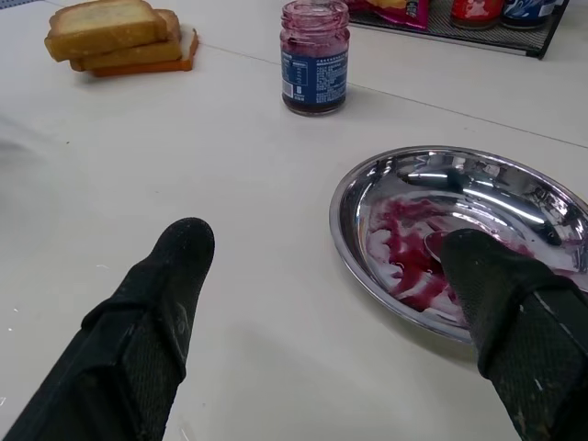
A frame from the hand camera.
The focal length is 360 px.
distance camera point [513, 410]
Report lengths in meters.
0.071 m
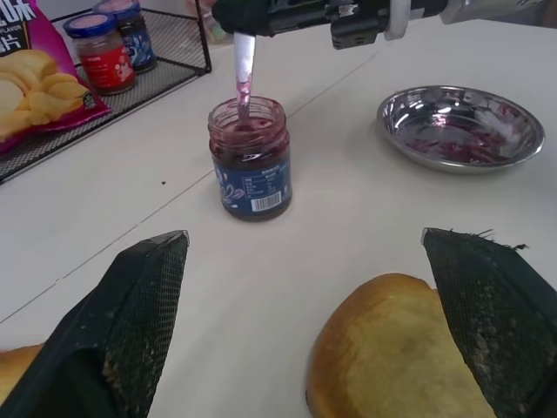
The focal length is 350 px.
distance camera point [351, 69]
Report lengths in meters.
0.468 m
